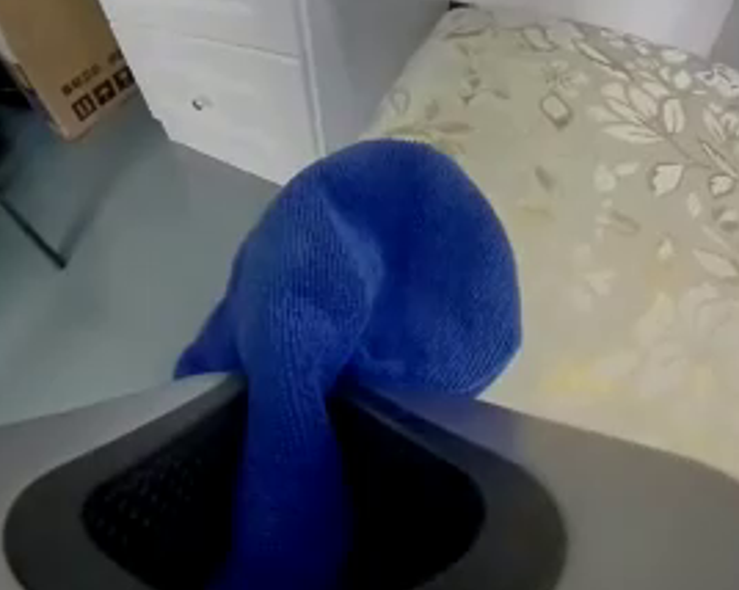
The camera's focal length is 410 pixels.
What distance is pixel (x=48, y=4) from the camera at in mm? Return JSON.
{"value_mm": 527}
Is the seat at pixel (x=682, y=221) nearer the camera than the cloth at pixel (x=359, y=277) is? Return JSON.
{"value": false}
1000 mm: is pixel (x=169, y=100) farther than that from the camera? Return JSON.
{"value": false}
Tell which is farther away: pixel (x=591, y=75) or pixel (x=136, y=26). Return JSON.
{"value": "pixel (x=136, y=26)"}
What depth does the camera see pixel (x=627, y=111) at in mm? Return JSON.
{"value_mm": 174}
